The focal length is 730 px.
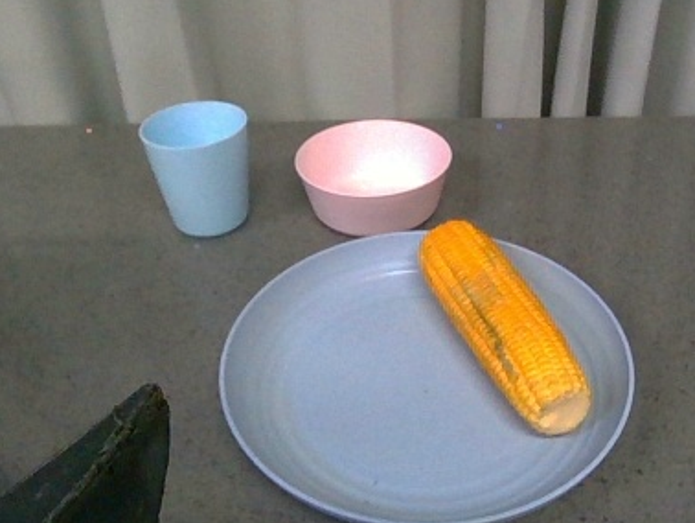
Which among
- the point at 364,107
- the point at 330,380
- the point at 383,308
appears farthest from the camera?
the point at 364,107

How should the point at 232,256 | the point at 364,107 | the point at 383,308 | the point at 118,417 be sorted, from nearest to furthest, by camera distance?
the point at 118,417 → the point at 383,308 → the point at 232,256 → the point at 364,107

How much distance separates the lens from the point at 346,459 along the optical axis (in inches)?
14.99

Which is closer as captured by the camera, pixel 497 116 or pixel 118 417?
pixel 118 417

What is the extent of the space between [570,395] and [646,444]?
57 millimetres

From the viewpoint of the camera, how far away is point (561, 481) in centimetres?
34.0

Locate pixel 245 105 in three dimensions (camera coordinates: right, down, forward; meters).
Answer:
(-0.103, -0.159, 0.754)

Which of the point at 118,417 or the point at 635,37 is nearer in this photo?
the point at 118,417

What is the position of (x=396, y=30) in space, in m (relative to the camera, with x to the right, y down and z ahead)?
(0.045, -0.210, 0.657)

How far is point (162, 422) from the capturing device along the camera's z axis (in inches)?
3.93

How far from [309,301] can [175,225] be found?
0.162m

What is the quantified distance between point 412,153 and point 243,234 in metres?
0.150

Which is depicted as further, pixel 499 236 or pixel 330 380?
pixel 499 236

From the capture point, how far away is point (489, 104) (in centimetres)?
70.9

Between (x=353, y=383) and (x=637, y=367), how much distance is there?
0.167m

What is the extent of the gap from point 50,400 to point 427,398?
8.52 inches

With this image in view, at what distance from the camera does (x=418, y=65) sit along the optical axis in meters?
0.690

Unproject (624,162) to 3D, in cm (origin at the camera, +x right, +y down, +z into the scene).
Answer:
(24.4, -8.7, 62.5)

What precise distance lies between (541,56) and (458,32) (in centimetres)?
8.2

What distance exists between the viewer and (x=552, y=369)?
1.198 feet

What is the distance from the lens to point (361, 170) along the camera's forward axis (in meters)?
0.606

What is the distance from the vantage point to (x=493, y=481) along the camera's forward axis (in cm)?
36.1

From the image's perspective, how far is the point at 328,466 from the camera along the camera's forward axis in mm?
377
